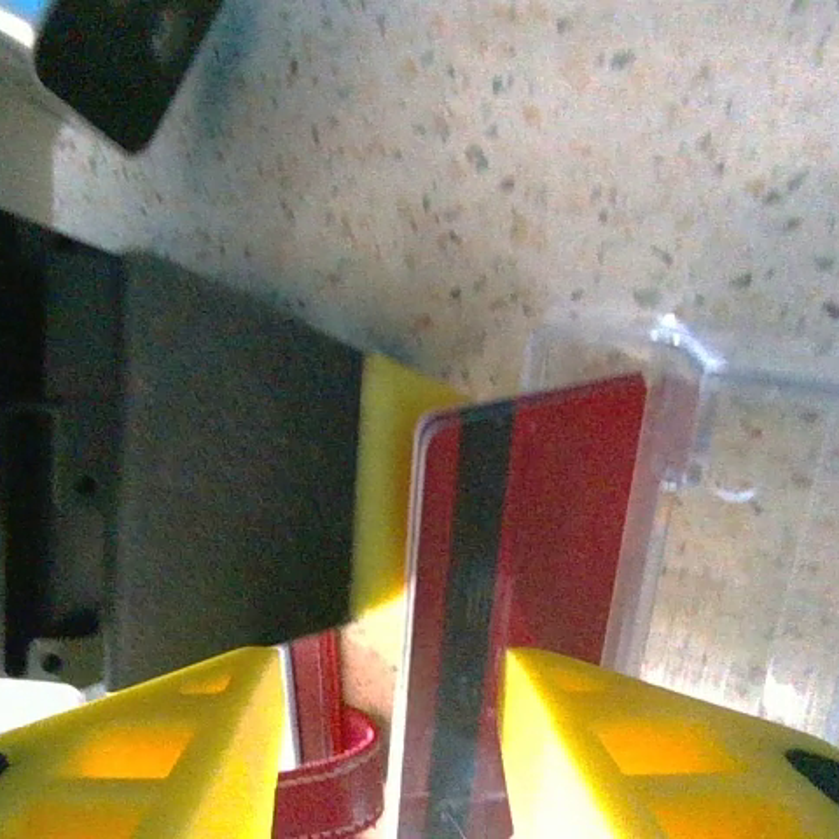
Query: how far left right up down to get on the red card at <533, 526>
Answer in centimetres. Leave out the unit. Positive means right and down.
Result: 2.0, -1.7
Query: How far in the gripper's pointing direction does the red card at <533, 526> lie beyond the fingertips (centimetres)? Leave out the unit.
Result: 1.2
